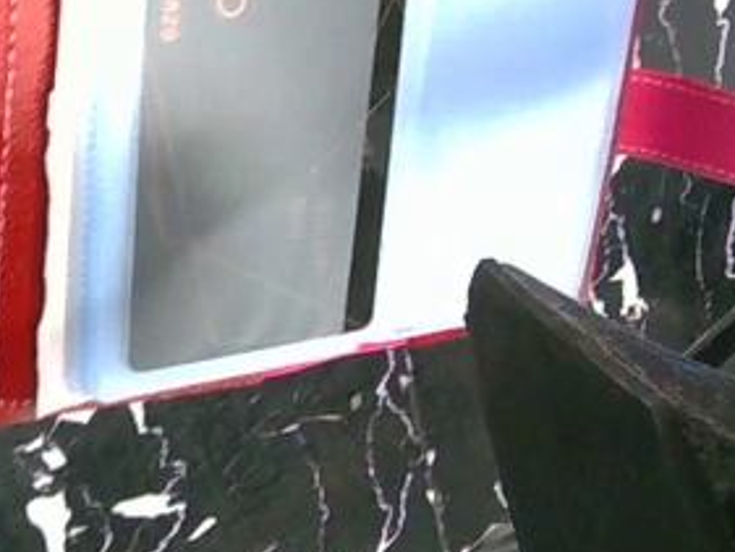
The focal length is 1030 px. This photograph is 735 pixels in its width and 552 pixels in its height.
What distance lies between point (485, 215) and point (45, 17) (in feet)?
0.35

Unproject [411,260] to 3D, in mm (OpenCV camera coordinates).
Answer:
(8, -3, 210)

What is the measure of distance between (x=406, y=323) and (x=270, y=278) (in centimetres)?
3.8

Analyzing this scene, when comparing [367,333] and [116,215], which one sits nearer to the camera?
[116,215]

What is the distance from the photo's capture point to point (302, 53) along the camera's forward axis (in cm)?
17.5

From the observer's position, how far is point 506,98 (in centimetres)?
21.4

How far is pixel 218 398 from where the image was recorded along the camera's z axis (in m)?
0.20

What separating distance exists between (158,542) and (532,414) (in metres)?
0.10

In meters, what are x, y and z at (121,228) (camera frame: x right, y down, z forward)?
(-0.040, -0.007, 0.163)

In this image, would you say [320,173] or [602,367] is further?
[320,173]

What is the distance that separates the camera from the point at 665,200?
291mm

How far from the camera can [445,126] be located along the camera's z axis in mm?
205

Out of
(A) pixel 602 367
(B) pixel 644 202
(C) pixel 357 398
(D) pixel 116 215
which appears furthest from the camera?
(B) pixel 644 202

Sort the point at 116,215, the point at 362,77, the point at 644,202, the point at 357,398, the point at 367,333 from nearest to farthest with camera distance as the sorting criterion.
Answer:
the point at 116,215
the point at 362,77
the point at 367,333
the point at 357,398
the point at 644,202

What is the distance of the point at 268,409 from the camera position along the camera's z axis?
212 mm

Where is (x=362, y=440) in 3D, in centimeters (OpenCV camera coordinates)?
(-0.2, 3.6, 23.6)

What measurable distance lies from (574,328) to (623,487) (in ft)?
0.07

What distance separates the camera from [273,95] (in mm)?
174

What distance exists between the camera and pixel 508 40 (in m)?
0.21

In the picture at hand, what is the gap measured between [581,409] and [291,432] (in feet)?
0.37

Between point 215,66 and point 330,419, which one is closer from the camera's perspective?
point 215,66

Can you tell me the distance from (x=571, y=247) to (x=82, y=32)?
0.14m

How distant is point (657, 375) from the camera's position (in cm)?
10.6
